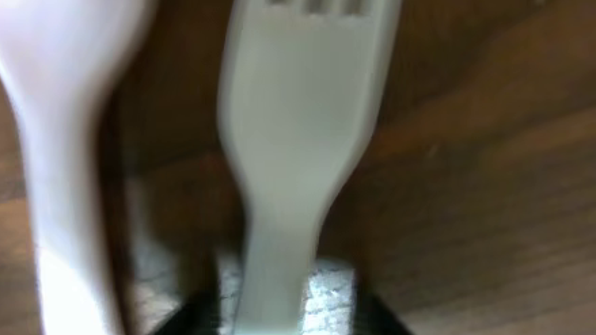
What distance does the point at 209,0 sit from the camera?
2.97 inches

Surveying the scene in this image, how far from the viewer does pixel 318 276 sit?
9.4 cm

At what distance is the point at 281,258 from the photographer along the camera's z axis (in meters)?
0.09

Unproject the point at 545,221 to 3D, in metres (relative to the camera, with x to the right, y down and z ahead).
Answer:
(0.049, 0.011, 0.089)

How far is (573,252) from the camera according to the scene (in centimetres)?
9.1

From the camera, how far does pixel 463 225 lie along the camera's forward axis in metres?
0.09

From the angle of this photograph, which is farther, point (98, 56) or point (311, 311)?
point (311, 311)

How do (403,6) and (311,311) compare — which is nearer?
(403,6)

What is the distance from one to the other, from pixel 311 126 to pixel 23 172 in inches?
2.35

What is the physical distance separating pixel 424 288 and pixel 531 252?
0.02 meters

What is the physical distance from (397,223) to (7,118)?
8.0 centimetres

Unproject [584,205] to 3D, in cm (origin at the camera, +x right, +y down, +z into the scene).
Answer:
(5.6, 0.7, 8.7)

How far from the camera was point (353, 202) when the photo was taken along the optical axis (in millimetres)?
88

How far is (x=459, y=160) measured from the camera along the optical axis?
85mm

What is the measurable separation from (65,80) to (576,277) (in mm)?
107

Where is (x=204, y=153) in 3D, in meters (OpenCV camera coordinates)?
(-0.018, -0.003, 0.085)

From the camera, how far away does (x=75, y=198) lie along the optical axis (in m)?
0.09

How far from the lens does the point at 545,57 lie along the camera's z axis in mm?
78

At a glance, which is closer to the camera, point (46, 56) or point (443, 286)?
point (46, 56)

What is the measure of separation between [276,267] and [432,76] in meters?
0.05
